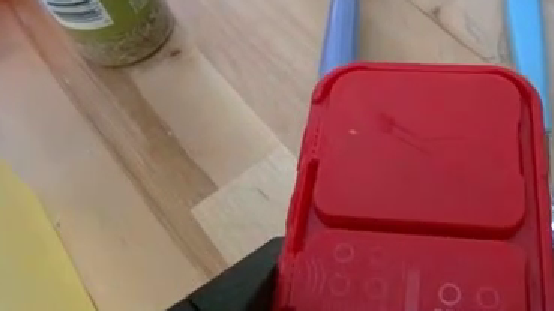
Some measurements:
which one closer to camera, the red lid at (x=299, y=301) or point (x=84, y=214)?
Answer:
red lid at (x=299, y=301)
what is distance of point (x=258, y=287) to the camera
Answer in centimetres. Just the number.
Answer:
8.0
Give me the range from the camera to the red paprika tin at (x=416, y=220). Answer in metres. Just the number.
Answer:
0.082
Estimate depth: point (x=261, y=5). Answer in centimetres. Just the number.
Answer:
24.1
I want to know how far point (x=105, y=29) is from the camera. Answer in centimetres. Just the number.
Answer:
21.8
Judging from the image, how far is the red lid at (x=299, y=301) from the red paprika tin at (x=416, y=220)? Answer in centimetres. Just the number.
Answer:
2.4
